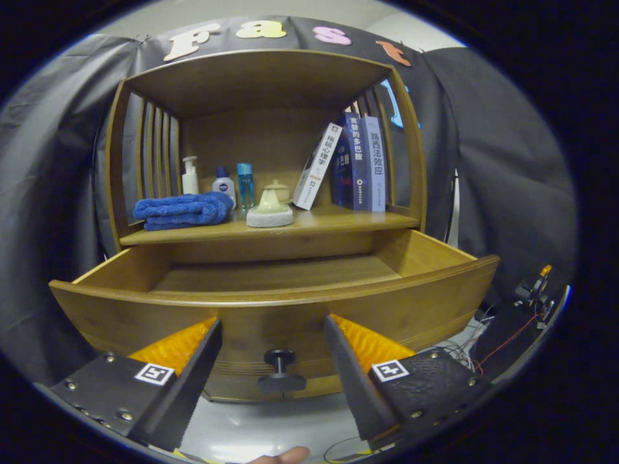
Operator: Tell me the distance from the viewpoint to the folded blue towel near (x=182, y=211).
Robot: The depth is 30.4 cm.
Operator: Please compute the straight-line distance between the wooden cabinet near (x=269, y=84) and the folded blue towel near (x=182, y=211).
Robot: It's about 40.3 cm.
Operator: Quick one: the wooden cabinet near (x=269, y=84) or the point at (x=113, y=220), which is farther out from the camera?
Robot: The wooden cabinet near (x=269, y=84), I'd say.
